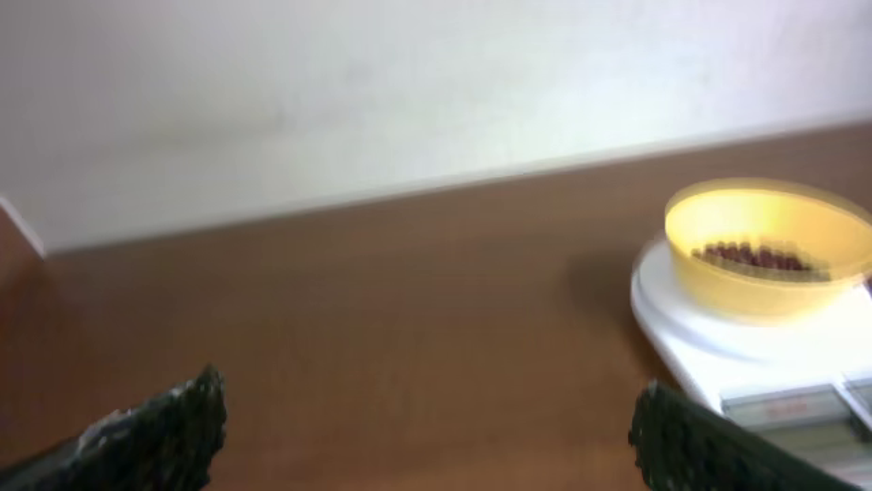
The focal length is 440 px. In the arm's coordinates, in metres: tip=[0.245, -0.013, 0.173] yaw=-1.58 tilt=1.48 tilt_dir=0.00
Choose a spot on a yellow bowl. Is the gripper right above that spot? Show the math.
Yellow bowl: at (785, 216)
Going straight down, the gripper lands: below the picture
Error right in the picture ≈ 0.248 m
Error up in the picture ≈ 0.229 m
Picture right, in the arm's axes = (cos(yaw), sin(yaw)) = (cos(-1.58), sin(-1.58)) = (-0.009, -1.000)
Picture up, in the arm's axes = (-sin(yaw), cos(yaw)) = (1.000, -0.009)
Move = error right * picture right + error up * picture up = 0.248 * (-0.009, -1.000) + 0.229 * (1.000, -0.009) = (0.227, -0.250) m
Goal = tip + move = (0.245, -0.013) + (0.227, -0.250) = (0.472, -0.263) m
Distance to move = sqrt(0.227^2 + (-0.250)^2) = 0.338 m
Lined up (within 0.02 m)? 0.338 >= 0.02, so no
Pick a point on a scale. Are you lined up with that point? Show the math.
Scale: at (780, 377)
Going straight down, the gripper lands: below the picture
Error right in the picture ≈ 0.187 m
Error up in the picture ≈ 0.123 m
Picture right, in the arm's axes = (cos(yaw), sin(yaw)) = (cos(-1.58), sin(-1.58)) = (-0.009, -1.000)
Picture up, in the arm's axes = (-sin(yaw), cos(yaw)) = (1.000, -0.009)
Move = error right * picture right + error up * picture up = 0.187 * (-0.009, -1.000) + 0.123 * (1.000, -0.009) = (0.121, -0.188) m
Goal = tip + move = (0.245, -0.013) + (0.121, -0.188) = (0.366, -0.201) m
Distance to move = sqrt(0.121^2 + (-0.188)^2) = 0.224 m
Lined up (within 0.02 m)? 0.224 >= 0.02, so no
